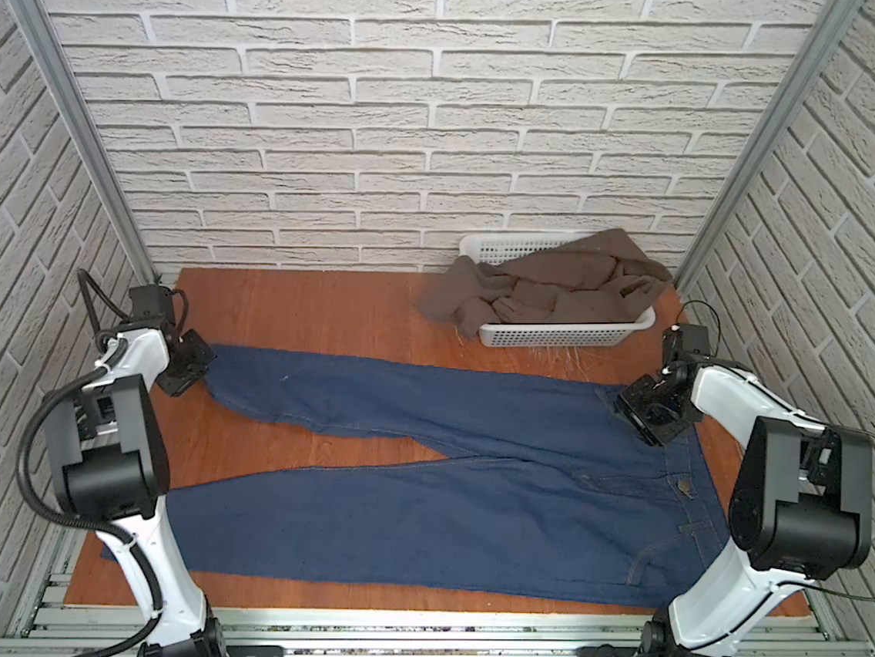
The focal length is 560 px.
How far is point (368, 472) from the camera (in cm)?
94.6
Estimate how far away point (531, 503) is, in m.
0.913
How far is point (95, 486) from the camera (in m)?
0.530
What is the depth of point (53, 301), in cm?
91.8
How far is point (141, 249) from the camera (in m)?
1.190
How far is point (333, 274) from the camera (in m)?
1.266
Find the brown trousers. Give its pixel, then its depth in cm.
(523, 288), 117.8 cm
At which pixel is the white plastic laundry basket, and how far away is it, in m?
(487, 251), 1.209 m
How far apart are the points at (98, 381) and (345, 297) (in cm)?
70.6
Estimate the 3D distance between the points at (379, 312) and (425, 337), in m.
0.118
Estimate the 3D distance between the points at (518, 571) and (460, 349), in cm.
43.5
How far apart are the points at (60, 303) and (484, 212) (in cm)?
80.9
